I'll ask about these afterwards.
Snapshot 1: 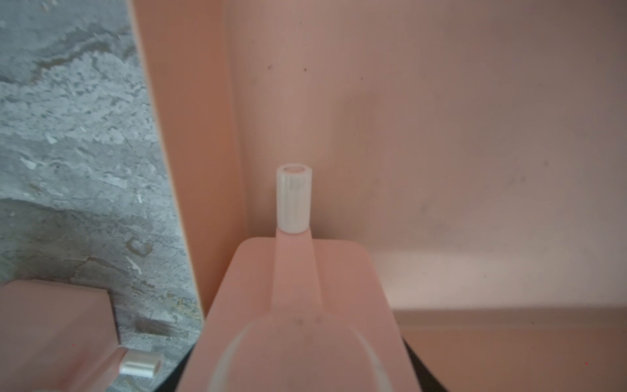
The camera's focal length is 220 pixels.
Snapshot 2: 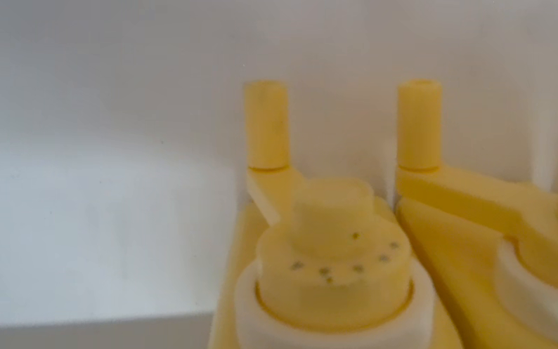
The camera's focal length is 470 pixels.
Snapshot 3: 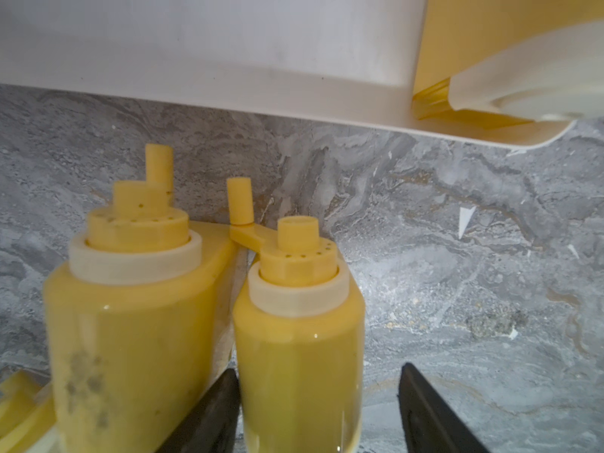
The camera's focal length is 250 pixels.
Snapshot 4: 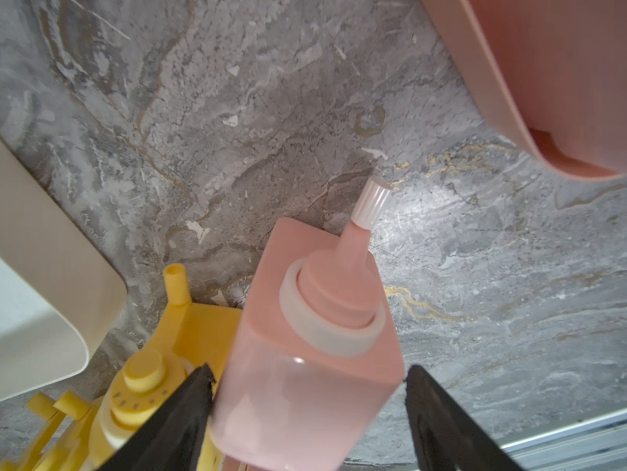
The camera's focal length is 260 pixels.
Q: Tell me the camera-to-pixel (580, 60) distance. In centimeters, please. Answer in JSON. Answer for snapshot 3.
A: {"result_cm": 6}
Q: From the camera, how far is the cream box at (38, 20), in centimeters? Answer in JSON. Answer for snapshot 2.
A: {"result_cm": 13}
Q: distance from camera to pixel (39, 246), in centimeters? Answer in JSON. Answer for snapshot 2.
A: {"result_cm": 15}
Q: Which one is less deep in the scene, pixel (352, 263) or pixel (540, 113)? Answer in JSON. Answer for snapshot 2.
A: {"result": "pixel (352, 263)"}
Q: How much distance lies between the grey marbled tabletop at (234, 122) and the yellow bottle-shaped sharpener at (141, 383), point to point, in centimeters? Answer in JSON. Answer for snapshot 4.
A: {"result_cm": 11}
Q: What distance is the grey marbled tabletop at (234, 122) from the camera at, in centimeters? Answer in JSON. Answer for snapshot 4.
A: {"result_cm": 12}
